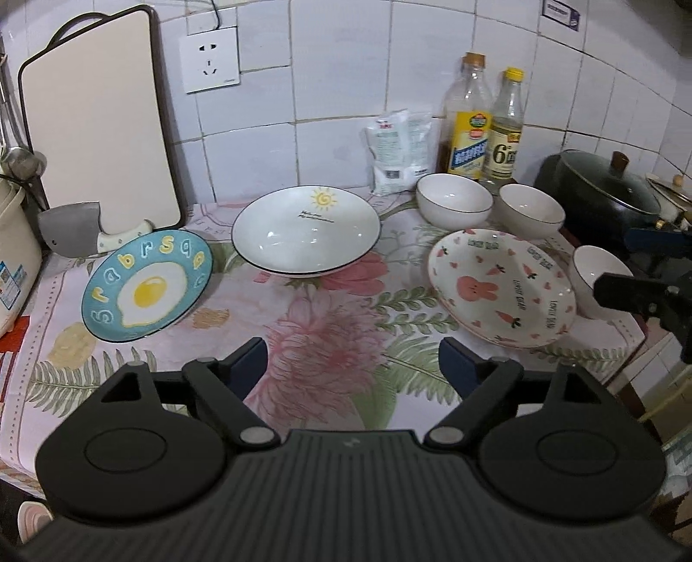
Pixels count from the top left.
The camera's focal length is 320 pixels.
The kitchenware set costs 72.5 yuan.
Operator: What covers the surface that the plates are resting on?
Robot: The plates are resting on a floral-patterned covering with pink flowers and green leaves.
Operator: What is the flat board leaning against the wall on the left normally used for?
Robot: Cutting
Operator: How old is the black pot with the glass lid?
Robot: The photo can't show how old the pot is.
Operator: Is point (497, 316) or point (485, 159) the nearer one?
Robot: point (497, 316)
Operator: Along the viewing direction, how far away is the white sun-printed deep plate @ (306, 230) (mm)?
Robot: 463
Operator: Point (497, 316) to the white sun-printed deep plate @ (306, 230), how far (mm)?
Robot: 284
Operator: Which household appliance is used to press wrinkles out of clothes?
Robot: An iron
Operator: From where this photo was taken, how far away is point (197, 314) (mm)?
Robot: 350
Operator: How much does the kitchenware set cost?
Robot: 72.5 yuan
